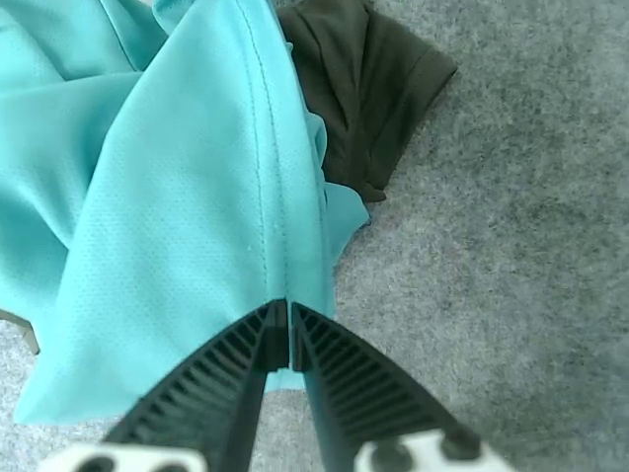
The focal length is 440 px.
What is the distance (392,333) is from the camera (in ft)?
0.842

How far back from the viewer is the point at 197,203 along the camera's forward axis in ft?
0.422

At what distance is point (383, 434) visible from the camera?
81mm

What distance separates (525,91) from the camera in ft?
0.769

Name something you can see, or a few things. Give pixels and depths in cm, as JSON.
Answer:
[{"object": "dark shirt", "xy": [369, 88], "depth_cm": 23.4}, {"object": "teal shirt", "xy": [168, 226], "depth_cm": 12.5}]

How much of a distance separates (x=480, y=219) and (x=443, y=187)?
27mm

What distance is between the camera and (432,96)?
23.3 centimetres

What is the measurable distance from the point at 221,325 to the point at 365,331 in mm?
148

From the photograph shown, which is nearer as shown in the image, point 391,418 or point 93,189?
point 391,418

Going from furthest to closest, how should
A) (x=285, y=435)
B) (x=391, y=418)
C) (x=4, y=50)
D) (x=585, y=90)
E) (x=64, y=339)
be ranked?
(x=285, y=435), (x=585, y=90), (x=4, y=50), (x=64, y=339), (x=391, y=418)

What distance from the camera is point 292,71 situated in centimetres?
14.4

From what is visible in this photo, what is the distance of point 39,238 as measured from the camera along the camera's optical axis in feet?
0.407

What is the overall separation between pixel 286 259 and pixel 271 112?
1.87 inches

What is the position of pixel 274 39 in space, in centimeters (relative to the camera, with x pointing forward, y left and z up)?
(14.6, 1.3, 6.4)

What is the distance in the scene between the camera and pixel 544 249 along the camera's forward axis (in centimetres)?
24.2

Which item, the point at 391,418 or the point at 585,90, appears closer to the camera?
the point at 391,418

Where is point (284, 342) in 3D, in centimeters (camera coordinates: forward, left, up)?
(11.9, 0.8, -2.8)

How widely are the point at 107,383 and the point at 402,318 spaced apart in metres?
0.172
